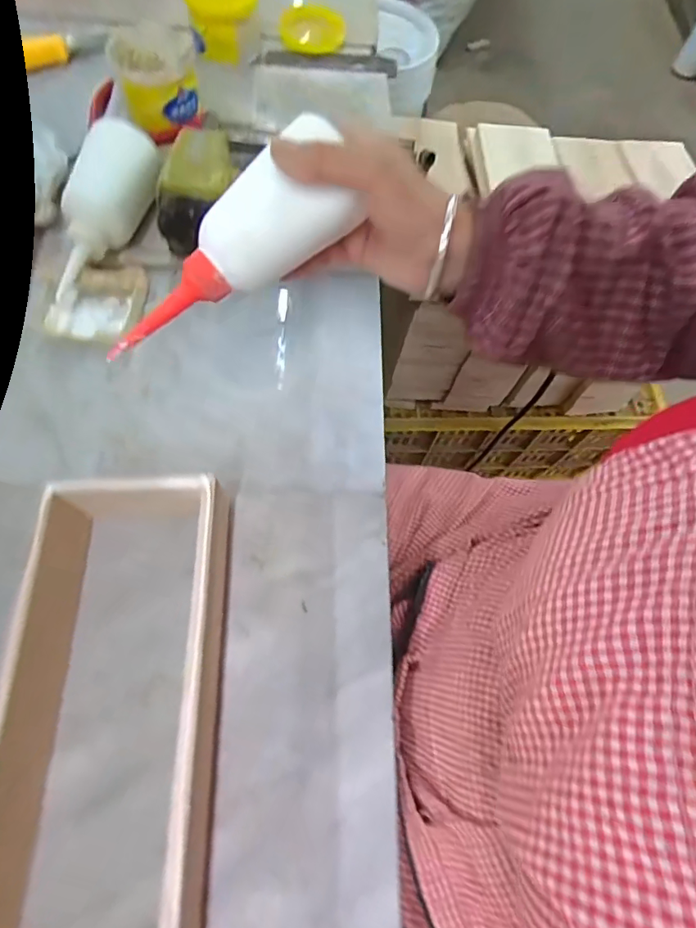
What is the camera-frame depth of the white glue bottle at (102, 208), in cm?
40.1
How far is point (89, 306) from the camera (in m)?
0.39
